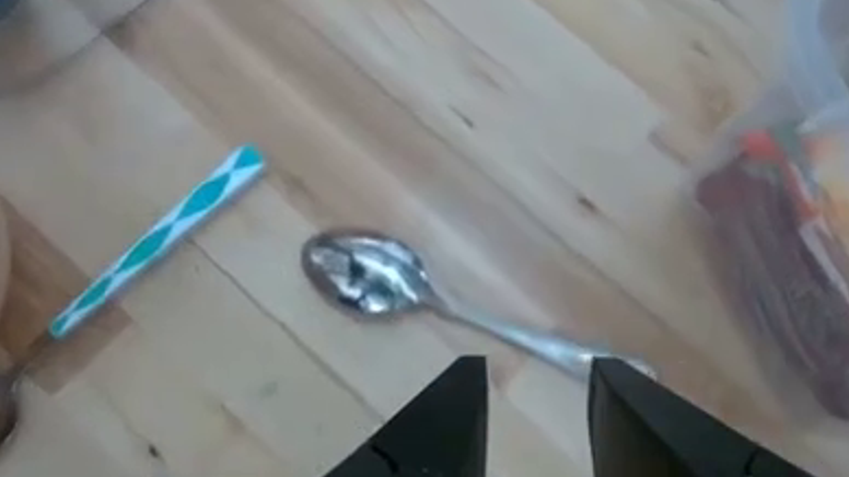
Suppose the teal-handled spoon at (165, 233) gets towed away from the metal spoon at (368, 276). Which side of the teal-handled spoon at (165, 233) is at the front, right or left?
=> left
Turned upside down, would this picture show the teal-handled spoon at (165, 233) on the gripper's left?
=> no
Sweeping left in the camera image, does the gripper travel toward or away from the metal spoon at (368, 276)?
=> toward
